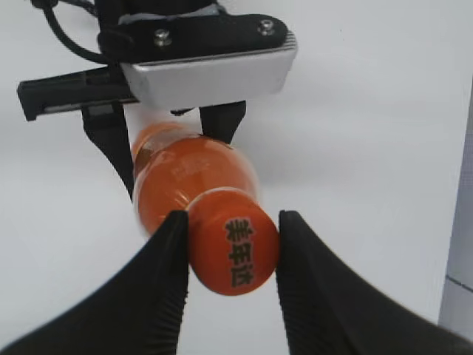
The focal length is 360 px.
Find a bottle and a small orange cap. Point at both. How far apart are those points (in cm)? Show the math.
Bottle: at (189, 171), depth ≈ 15.0 cm
Small orange cap: at (233, 237), depth ≈ 10.7 cm
Offset across the image ≈ 2.6 cm
Depth offset = 15.0 - 10.7 = 4.3 cm
Distance = √(offset across the image² + depth offset²) = √(2.6² + 4.3²) = 5.0 cm
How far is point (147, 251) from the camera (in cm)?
9.2
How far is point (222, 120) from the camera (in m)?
0.244
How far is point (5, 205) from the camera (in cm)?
30.5
